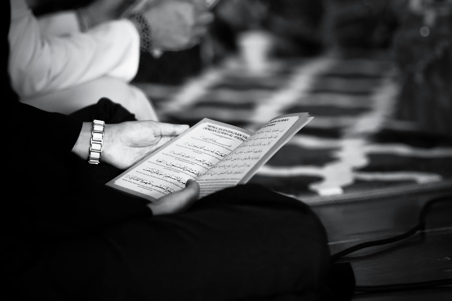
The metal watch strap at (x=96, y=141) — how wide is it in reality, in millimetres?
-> 20 millimetres
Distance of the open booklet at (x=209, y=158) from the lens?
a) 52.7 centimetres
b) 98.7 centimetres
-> b
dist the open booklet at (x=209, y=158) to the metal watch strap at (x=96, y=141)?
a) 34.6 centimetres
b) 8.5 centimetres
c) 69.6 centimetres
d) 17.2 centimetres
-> d
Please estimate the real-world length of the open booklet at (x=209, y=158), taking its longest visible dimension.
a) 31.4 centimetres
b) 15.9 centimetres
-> a
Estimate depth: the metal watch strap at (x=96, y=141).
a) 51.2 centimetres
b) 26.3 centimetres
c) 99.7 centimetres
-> c
